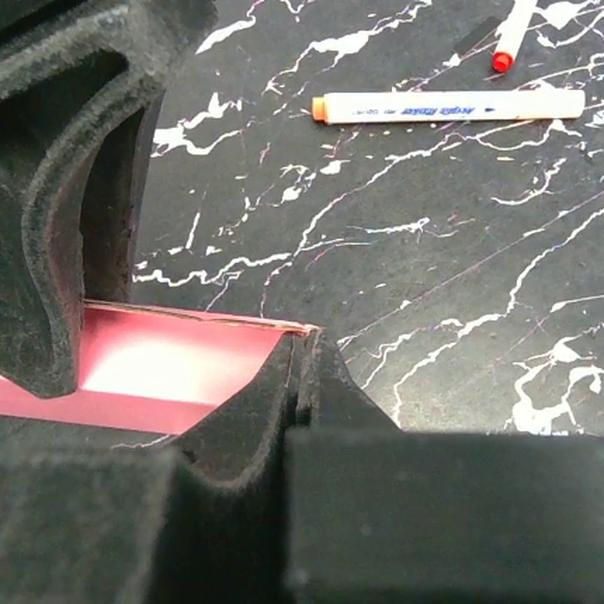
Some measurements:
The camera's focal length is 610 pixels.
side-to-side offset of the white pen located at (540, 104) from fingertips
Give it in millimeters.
Right 101 mm.
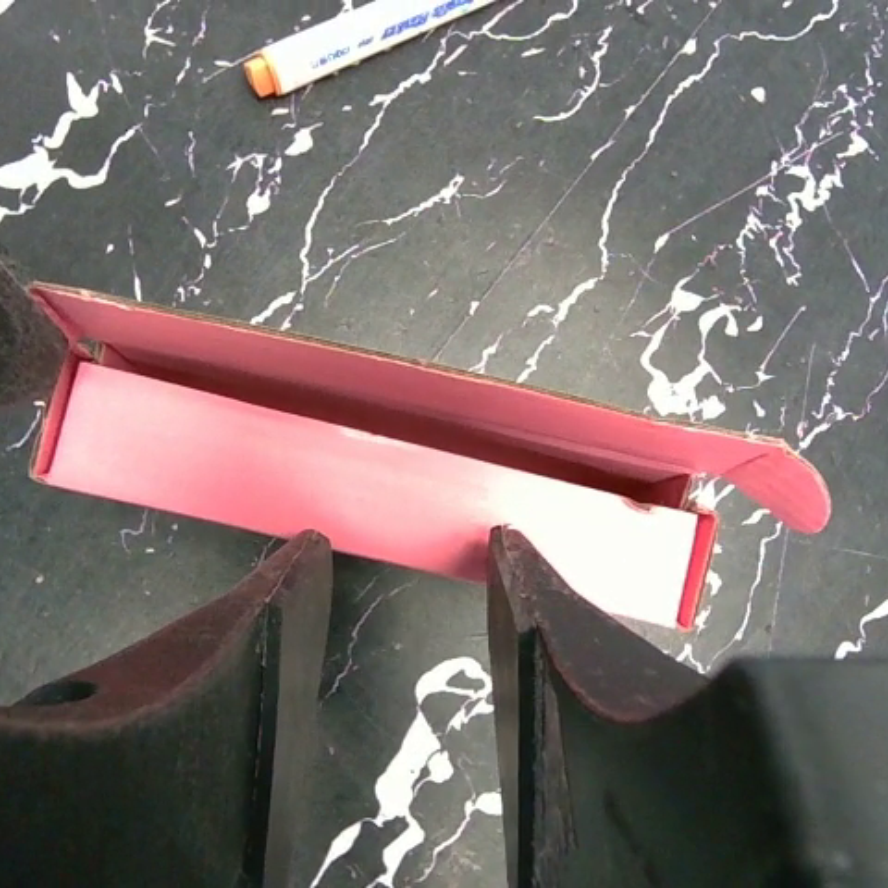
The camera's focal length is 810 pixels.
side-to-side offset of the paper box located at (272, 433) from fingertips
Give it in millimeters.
Left 23 mm.
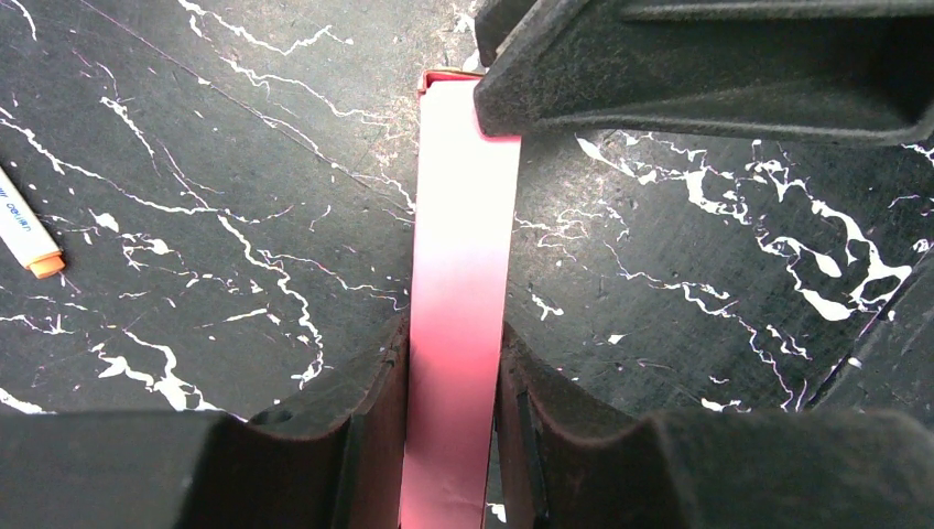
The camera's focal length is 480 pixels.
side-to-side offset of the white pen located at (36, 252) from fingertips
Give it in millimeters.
Left 162 mm.
